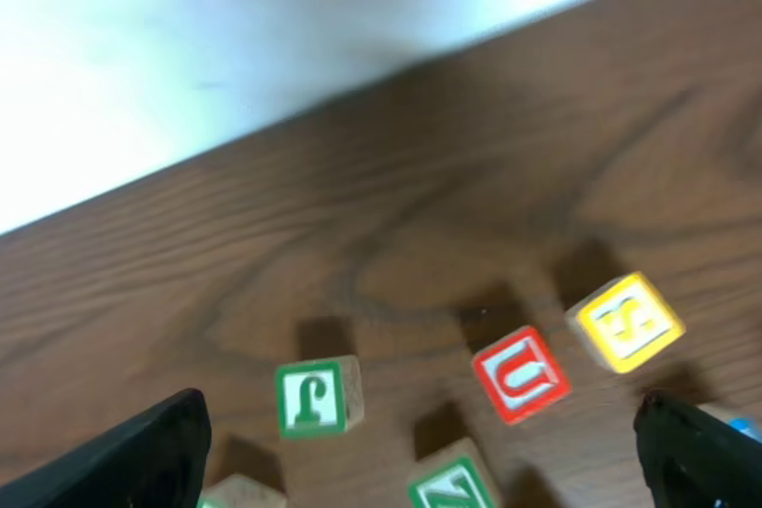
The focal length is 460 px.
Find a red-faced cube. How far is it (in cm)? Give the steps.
Location: (525, 383)
Opposite edges: (500, 341), (540, 408)
Apparent size = √((540 − 500)² + (408 − 341)²) = 78 px
Real size ≈ 3.0 cm
Depth = focal length × real size / apparent size = 460 × 3.0 / 78 = 17.7 cm
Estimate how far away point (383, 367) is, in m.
0.23
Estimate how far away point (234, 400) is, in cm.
23.3
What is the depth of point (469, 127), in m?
0.24
